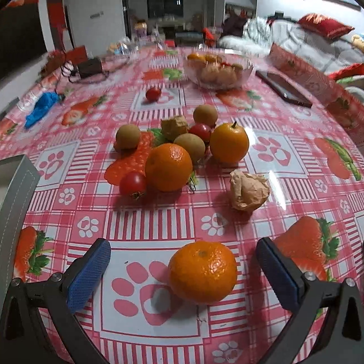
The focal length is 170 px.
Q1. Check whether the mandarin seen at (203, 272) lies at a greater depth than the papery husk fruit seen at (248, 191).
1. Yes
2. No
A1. 2

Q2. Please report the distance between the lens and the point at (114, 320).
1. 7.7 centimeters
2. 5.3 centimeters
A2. 1

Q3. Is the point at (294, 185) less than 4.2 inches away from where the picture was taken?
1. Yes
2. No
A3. 2

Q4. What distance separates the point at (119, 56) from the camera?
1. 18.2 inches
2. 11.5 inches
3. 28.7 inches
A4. 1

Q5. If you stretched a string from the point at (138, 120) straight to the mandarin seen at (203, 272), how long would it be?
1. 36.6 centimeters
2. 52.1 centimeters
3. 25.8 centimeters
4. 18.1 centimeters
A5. 4

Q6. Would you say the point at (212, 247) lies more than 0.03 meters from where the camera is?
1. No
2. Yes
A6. 2

